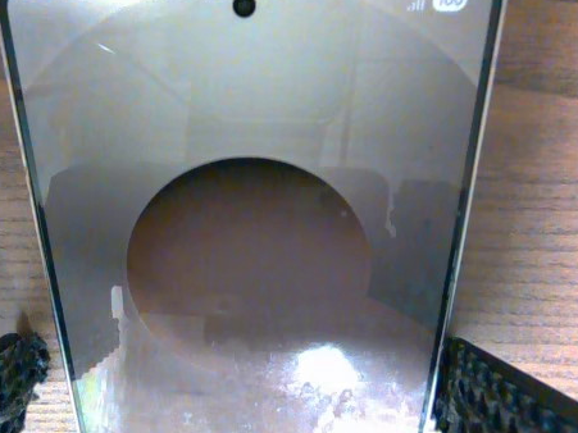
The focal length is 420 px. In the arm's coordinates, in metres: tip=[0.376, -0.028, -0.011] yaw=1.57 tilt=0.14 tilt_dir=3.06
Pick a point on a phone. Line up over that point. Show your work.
Phone: at (250, 115)
Where the gripper would land: (231, 359)
Error right in the picture ~ 0.003 m
Error up in the picture ~ 0.055 m
Picture right, in the arm's axes = (cos(yaw), sin(yaw)) = (cos(1.57), sin(1.57)) = (0.001, 1.000)
Picture up, in the arm's axes = (-sin(yaw), cos(yaw)) = (-1.000, 0.001)
Move = error right * picture right + error up * picture up = 0.003 * (0.001, 1.000) + 0.055 * (-1.000, 0.001) = (-0.055, 0.003) m
Goal = tip + move = (0.376, -0.028) + (-0.055, 0.003) = (0.321, -0.025) m
Distance to move = sqrt((-0.055)**2 + 0.003**2) = 0.055 m
Already lined up (within 0.02 m)? 0.055 >= 0.02, so no
